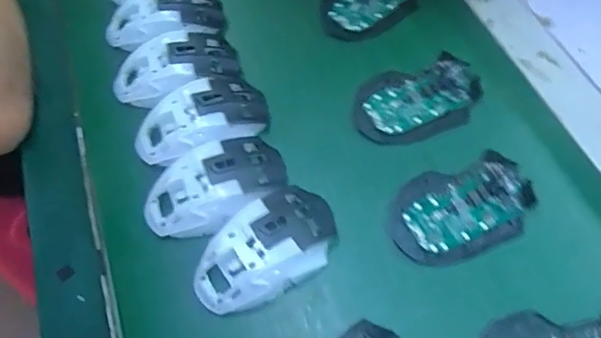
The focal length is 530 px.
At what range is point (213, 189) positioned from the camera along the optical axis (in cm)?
42.3

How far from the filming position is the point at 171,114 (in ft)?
1.521

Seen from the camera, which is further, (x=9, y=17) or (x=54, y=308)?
(x=9, y=17)

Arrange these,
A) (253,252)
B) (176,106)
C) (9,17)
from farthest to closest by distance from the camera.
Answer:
(9,17) → (176,106) → (253,252)

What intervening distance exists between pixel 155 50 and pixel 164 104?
6.8 cm

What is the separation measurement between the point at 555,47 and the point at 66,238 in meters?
0.478

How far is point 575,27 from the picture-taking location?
1.731 feet

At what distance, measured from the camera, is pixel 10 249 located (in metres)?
0.765

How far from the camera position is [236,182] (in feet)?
1.398

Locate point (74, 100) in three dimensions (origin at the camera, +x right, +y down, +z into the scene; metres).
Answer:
(-0.223, -0.068, 0.526)

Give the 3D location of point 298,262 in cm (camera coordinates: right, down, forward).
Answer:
(-0.2, 6.9, 40.2)

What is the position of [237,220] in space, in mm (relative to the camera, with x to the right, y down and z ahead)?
(-48, 38, 408)

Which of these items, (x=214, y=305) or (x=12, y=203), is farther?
(x=12, y=203)

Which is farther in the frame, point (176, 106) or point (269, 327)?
point (176, 106)

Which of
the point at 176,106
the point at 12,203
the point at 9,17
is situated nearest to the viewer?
the point at 176,106

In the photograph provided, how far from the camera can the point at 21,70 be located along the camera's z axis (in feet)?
1.537

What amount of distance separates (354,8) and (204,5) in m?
0.153

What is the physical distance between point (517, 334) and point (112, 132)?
385 mm

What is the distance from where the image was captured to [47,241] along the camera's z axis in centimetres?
44.7

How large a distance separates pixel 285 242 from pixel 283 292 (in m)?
0.044

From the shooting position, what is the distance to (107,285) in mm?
428

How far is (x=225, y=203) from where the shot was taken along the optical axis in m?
0.422

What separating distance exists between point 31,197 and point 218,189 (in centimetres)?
17.6
